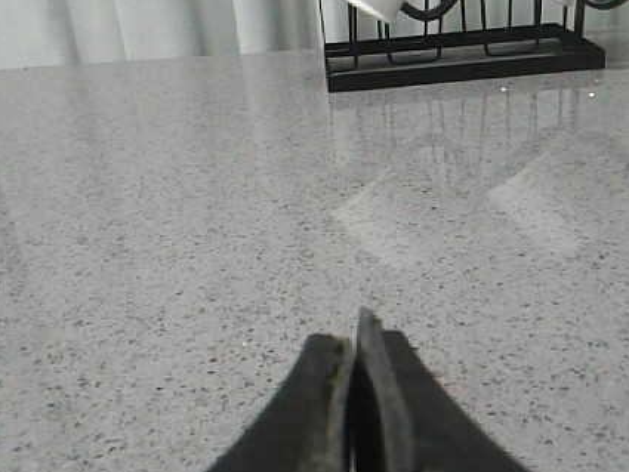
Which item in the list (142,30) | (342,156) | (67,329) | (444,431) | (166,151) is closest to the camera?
(444,431)

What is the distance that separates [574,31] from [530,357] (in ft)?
1.542

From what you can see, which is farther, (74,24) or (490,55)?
(74,24)

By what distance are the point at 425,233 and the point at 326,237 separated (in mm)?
48

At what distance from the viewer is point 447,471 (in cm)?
7.5

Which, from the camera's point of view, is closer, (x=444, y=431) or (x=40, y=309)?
(x=444, y=431)

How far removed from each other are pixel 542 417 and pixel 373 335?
0.127 m

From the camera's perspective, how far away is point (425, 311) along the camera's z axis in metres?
0.283

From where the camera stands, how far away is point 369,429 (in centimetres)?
10.1

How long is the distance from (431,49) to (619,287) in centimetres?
44.7

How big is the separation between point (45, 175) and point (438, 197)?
0.252m

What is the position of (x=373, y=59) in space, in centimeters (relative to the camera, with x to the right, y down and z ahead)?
(5.4, -16.1, 65.5)

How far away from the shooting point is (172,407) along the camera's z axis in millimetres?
245

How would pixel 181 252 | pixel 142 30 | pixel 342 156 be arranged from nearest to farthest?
pixel 181 252
pixel 342 156
pixel 142 30

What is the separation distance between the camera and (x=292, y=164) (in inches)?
17.54

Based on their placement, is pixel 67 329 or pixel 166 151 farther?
pixel 166 151

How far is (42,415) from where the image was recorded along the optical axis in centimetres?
24.9

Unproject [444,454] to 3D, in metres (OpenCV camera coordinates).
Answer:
(0.014, 0.024, 0.079)

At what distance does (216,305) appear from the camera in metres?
0.302

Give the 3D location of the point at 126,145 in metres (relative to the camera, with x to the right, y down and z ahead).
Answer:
(-0.130, -0.063, 0.509)

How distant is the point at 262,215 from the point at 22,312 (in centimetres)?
12.4

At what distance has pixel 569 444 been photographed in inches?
8.31

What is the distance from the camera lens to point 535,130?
462 millimetres
